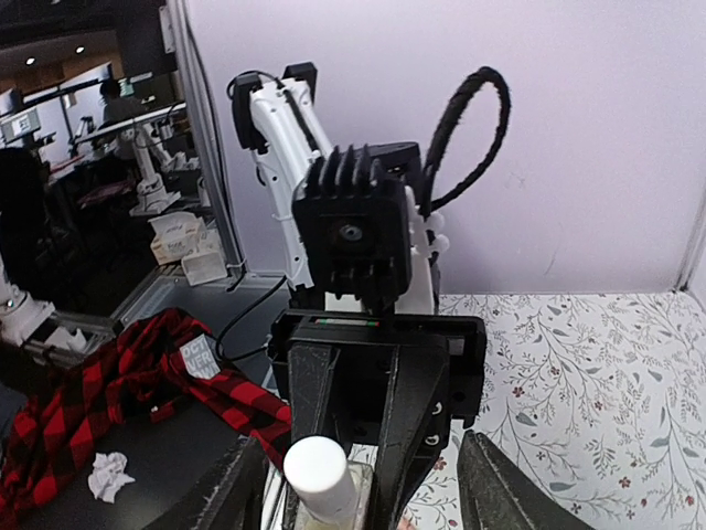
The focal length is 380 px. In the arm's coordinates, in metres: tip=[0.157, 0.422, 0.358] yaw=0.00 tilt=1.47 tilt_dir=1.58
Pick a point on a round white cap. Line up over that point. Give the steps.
Round white cap: pixel (317, 474)
Spot straight below the gripper: (365, 488)
Error right in the image ≈ -0.010 m
Error up in the image ≈ -0.011 m, ignoring height (the point only appears above the landing spot because of the viewpoint)
Image right, in the arm's axes = (cos(yaw), sin(yaw)) = (cos(0.00), sin(0.00)) = (1.000, 0.000)
Image up, in the arm's axes = (-sin(yaw), cos(yaw)) = (0.000, 1.000)
Move = error right × image right + error up × image up = -0.010 × (1.000, 0.000) + (-0.011) × (0.000, 1.000) = (-0.010, -0.011) m
Goal = tip + move = (0.157, 0.422) + (-0.010, -0.011) = (0.147, 0.411) m
Distance to move = √((-0.010)² + (-0.011)²) = 0.015 m
Lined up already (within 0.02 m)? 0.015 < 0.02, so yes
